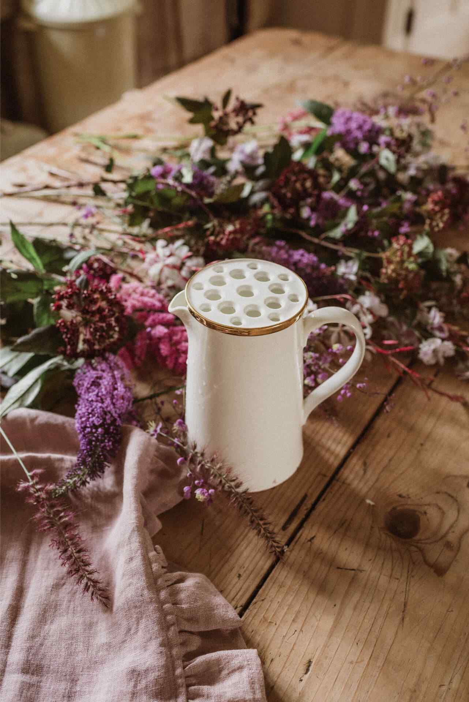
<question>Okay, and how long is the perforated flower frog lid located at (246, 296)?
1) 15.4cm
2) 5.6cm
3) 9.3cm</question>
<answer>3</answer>
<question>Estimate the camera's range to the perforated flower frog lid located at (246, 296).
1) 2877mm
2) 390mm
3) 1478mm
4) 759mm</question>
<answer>4</answer>
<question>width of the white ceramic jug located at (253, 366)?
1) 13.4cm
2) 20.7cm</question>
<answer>1</answer>
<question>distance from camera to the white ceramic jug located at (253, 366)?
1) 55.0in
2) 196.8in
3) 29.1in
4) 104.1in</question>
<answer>3</answer>
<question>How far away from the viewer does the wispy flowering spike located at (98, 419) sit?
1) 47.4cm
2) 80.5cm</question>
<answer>2</answer>
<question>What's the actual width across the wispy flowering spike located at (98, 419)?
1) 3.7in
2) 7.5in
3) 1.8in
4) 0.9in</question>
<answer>3</answer>
